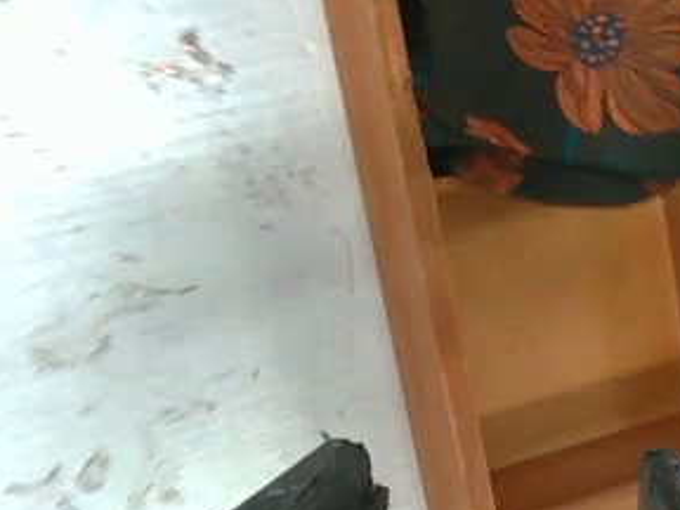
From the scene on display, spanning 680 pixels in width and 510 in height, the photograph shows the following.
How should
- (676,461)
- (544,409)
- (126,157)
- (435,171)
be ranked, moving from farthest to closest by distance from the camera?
(544,409)
(126,157)
(435,171)
(676,461)

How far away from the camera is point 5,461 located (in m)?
0.267

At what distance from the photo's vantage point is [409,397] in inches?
10.96

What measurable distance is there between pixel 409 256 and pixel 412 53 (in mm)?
47

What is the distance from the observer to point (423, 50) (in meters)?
0.222

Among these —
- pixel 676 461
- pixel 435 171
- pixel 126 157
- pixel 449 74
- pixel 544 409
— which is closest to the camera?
pixel 676 461

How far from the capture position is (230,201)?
0.895 feet

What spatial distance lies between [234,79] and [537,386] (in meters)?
0.117

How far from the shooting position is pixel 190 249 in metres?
0.272

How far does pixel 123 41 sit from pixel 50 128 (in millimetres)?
27

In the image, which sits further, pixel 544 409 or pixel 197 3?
pixel 544 409

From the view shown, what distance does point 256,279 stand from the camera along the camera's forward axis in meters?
0.275

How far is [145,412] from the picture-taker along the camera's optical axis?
10.72 inches

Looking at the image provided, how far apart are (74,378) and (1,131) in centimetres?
6.1

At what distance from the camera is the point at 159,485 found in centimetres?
27.4

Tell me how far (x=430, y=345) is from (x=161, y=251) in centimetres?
7.4

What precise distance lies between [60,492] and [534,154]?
15.3 centimetres

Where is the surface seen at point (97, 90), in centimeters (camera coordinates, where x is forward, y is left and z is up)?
(26.6, 5.6, 3.9)

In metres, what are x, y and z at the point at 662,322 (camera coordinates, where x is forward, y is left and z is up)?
(0.295, -0.096, -0.020)

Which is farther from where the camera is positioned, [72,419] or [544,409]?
[544,409]

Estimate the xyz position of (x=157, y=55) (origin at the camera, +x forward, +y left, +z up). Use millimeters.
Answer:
(267, 43, 48)

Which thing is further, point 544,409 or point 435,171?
point 544,409

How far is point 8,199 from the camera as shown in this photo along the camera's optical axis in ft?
0.865
